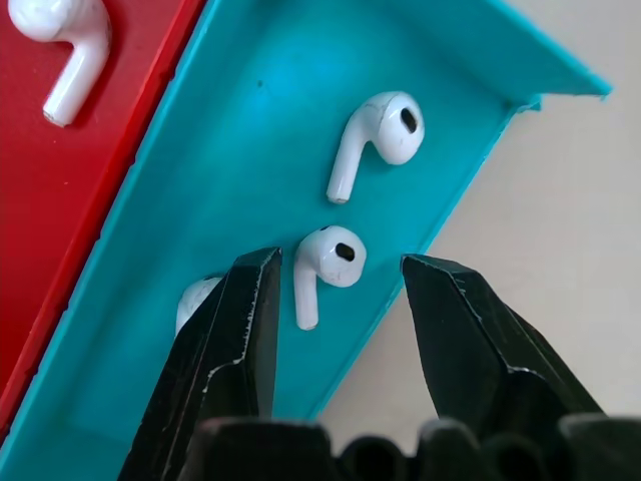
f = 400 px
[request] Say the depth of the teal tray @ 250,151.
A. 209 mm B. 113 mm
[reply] B. 113 mm
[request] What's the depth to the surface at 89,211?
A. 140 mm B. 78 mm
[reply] B. 78 mm
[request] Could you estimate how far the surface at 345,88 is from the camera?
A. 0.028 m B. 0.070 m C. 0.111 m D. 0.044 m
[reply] C. 0.111 m
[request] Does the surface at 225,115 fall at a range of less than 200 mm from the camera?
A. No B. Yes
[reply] B. Yes
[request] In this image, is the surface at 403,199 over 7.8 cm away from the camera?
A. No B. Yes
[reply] B. Yes
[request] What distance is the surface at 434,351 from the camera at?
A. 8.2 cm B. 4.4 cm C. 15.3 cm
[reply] A. 8.2 cm
